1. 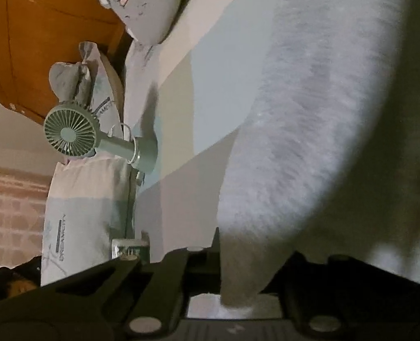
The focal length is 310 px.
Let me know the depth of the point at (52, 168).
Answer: It's roughly 223.1cm from the lens.
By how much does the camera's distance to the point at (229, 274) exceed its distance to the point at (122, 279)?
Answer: The point at (229, 274) sits 2.4cm further back.
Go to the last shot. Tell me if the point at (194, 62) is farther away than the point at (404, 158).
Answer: yes
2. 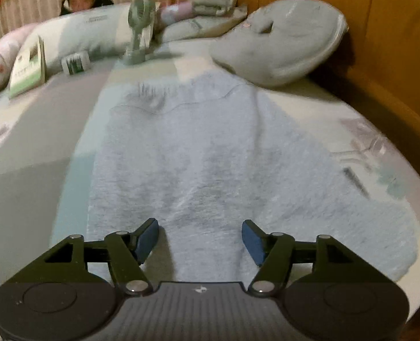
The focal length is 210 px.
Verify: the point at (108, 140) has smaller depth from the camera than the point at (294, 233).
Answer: no
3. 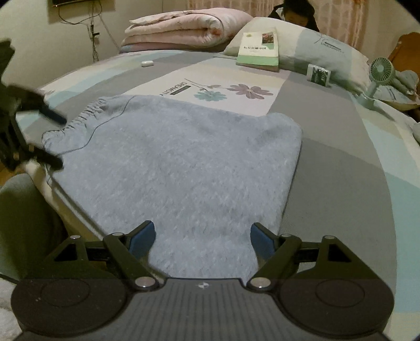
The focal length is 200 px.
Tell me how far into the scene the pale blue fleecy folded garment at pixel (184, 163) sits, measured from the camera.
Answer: 20.8cm.
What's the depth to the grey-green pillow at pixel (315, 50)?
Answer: Estimated at 56.0cm.
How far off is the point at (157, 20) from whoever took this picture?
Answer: The camera is 90.0cm from the point at (157, 20).
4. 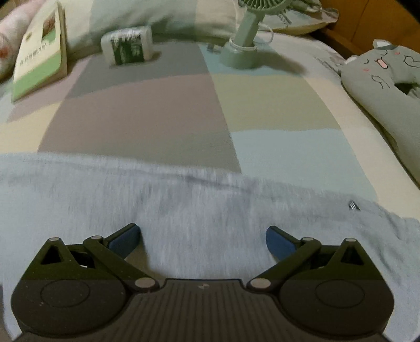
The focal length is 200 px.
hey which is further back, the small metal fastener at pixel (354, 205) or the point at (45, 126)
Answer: The point at (45, 126) is the farther one.
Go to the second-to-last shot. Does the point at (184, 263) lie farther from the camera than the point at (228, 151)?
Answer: no
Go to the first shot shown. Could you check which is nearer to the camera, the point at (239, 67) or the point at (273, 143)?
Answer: The point at (273, 143) is nearer.
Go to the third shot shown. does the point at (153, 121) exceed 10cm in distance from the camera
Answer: yes
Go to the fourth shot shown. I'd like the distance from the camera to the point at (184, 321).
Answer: The depth is 4.1cm.
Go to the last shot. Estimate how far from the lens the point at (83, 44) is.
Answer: Looks like 29.7cm.
